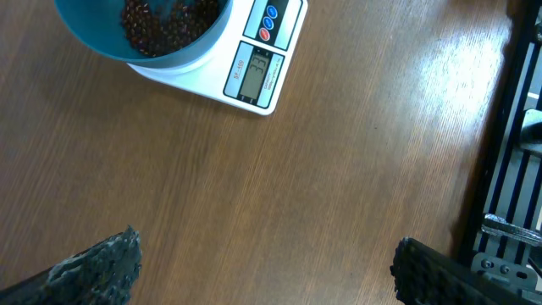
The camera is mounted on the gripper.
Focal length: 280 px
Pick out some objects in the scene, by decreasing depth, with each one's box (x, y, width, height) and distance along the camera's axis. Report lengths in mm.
1. white digital kitchen scale: [130, 0, 178, 115], 321 mm
2. black metal rack: [458, 1, 84, 267], 307 mm
3. blue bowl: [55, 0, 177, 68], 274 mm

